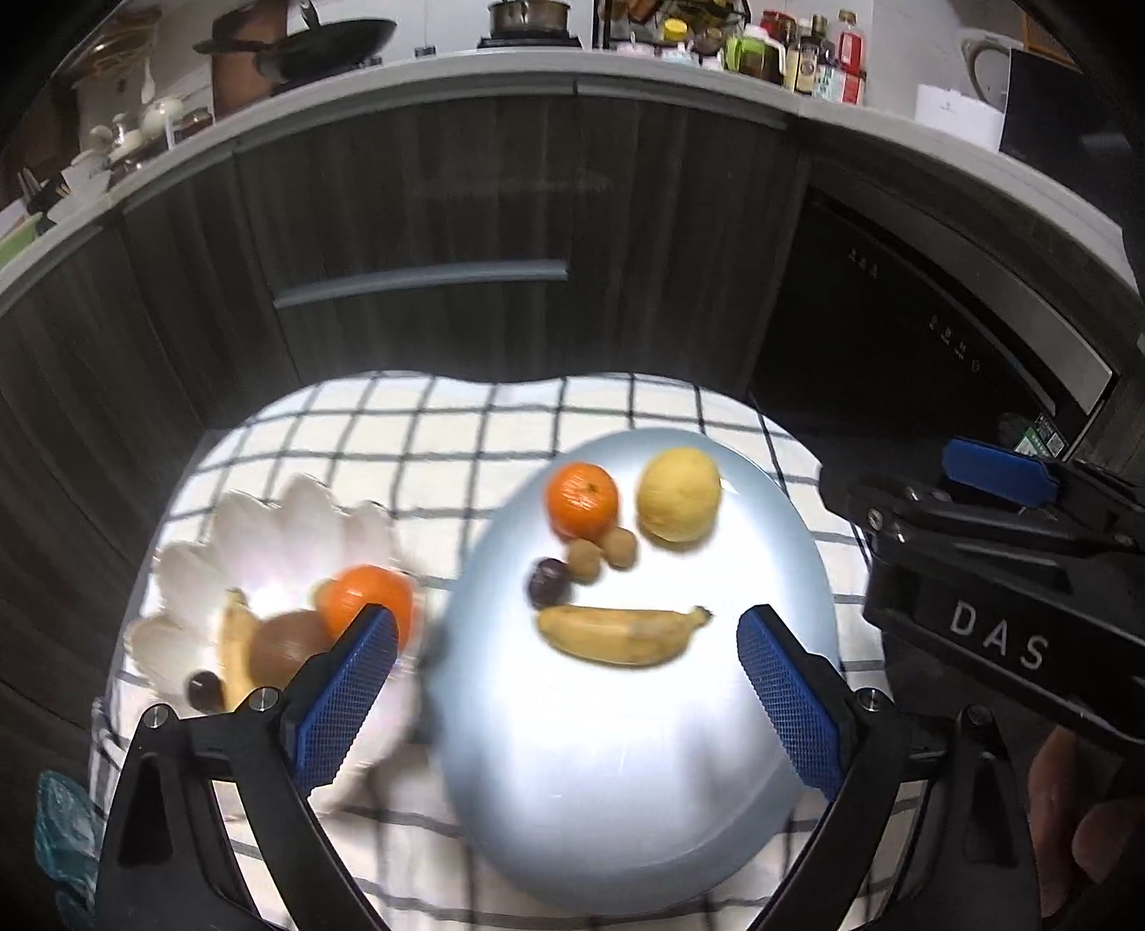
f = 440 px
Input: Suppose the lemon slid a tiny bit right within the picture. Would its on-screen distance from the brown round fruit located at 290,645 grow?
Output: Yes
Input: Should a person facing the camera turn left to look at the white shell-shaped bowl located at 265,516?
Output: No
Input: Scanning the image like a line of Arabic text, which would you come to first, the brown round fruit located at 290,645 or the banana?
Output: The banana
